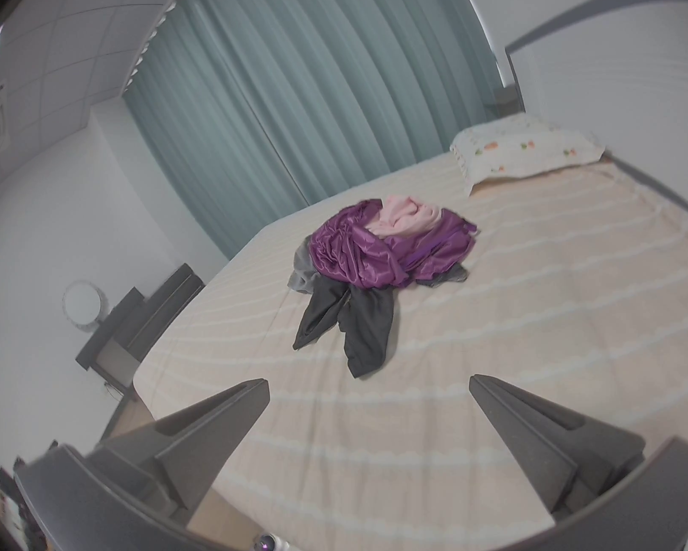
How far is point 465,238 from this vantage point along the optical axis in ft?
1.270

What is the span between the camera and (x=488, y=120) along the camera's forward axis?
1082 mm

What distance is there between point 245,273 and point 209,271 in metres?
2.081

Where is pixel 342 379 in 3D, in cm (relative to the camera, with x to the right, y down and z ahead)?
(-0.4, 15.8, 32.0)

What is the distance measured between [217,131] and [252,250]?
52.48 inches

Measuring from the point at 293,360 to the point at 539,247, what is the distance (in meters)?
0.495

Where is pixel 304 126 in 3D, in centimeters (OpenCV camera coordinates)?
(-31.9, -111.5, 145.8)

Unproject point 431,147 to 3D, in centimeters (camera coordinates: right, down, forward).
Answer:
(58.2, -87.9, 129.8)

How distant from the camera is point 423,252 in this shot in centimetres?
38.8

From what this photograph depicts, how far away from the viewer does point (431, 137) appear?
1.259 m

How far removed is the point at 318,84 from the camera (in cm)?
121.9

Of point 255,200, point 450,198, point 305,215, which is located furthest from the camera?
point 255,200

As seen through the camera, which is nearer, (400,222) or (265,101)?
(400,222)

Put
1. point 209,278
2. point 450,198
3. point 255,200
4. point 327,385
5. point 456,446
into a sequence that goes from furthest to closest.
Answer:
point 209,278 → point 255,200 → point 450,198 → point 327,385 → point 456,446

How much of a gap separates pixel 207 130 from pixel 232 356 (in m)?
2.196

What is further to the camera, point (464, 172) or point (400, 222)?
point (464, 172)

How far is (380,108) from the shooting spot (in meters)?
1.230

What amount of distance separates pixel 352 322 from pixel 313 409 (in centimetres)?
15.4

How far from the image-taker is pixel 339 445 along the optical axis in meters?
0.239

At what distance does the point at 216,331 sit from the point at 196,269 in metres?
2.315

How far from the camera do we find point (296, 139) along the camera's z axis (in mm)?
1542

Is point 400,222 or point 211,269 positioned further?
point 211,269

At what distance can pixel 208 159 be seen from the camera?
189.1 centimetres
